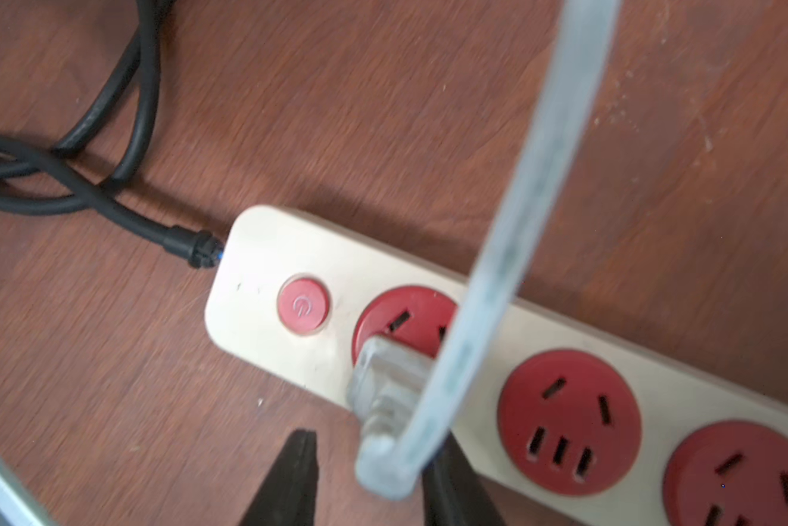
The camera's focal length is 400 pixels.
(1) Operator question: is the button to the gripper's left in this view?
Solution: yes
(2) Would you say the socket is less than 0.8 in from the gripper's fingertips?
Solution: no
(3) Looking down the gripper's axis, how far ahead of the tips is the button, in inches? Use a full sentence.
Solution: The forward offset of the button from the gripper's fingertips along the tool axis is 1.5 in.
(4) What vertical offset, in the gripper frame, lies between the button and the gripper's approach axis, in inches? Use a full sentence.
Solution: Viewed through the wrist-mounted camera, the button is displaced vertically from the gripper's boresight by 0.5 in up.
